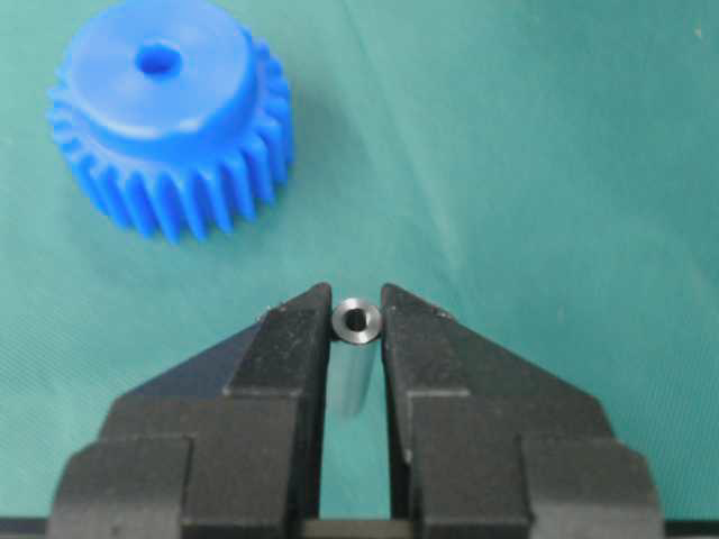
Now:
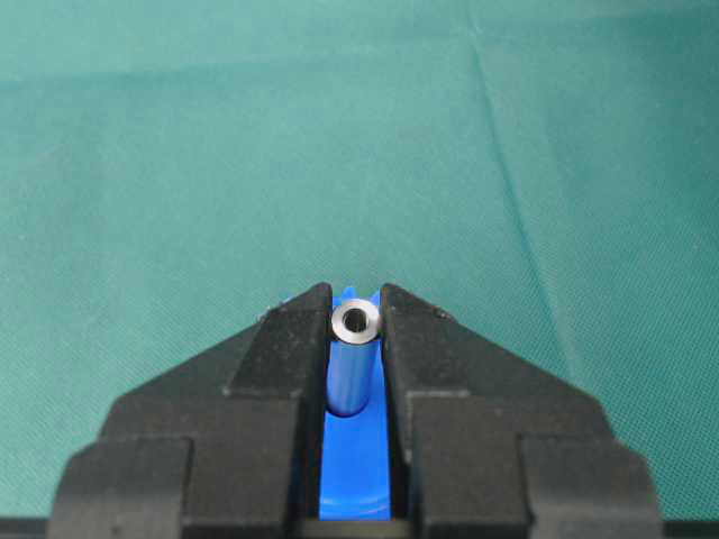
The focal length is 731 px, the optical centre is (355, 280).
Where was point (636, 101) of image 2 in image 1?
out of view
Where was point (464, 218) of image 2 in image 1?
out of view
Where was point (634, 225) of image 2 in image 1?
out of view
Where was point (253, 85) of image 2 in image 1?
out of view
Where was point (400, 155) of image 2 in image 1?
out of view
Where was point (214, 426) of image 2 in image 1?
on the gripper
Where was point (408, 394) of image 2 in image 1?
on the gripper
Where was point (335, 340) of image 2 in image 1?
moved
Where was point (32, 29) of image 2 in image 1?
out of view
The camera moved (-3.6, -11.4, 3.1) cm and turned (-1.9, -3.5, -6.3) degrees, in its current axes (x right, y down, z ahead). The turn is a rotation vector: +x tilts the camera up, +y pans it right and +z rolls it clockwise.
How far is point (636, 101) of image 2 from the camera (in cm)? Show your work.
Match in image 1: out of view, so can't triangulate
Depth ≈ 30.8 cm
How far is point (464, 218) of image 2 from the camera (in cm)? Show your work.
Match in image 1: out of view, so can't triangulate
Depth ≈ 28.1 cm
